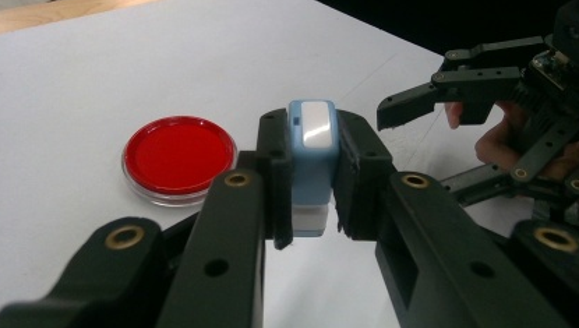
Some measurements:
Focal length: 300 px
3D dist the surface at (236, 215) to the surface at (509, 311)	5 centimetres
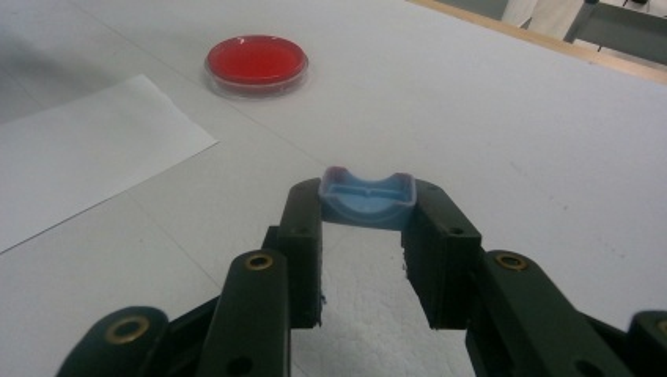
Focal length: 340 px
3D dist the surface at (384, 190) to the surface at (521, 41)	37 centimetres
